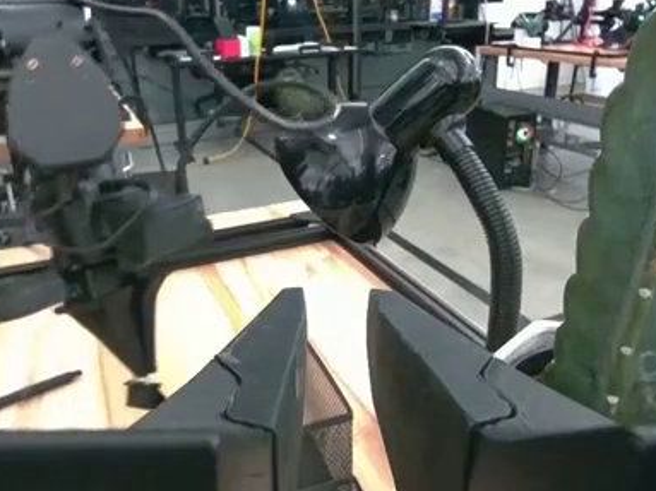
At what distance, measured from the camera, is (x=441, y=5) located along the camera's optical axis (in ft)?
12.80

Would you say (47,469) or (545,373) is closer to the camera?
(47,469)

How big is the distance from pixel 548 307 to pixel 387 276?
1.75 m

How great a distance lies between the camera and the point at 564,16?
3.50m

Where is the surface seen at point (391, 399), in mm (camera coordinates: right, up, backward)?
(10, -25, -92)

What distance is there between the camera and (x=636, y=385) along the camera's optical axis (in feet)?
0.90

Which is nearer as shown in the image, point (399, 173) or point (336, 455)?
point (336, 455)

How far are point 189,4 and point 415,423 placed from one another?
4.44 meters

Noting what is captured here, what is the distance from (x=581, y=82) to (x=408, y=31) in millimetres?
1349

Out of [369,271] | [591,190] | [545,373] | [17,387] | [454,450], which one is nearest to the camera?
[454,450]

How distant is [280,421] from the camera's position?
0.204ft

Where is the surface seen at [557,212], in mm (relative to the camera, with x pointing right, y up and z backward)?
(1265, 184, -3155)

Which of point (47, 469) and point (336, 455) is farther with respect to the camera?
point (336, 455)

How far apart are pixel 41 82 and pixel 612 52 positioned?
3.28m

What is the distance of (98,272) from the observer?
357 millimetres

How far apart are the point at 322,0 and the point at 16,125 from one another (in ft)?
14.41

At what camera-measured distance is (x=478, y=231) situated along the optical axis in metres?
2.94

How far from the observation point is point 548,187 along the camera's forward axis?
11.432ft

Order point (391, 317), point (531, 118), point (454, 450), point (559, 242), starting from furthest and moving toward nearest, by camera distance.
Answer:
point (531, 118)
point (559, 242)
point (391, 317)
point (454, 450)

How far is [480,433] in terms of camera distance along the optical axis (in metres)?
0.06

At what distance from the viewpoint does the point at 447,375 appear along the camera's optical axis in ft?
0.24

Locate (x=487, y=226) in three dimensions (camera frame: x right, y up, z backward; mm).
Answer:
(110, 14, -395)

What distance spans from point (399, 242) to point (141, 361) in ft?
8.16
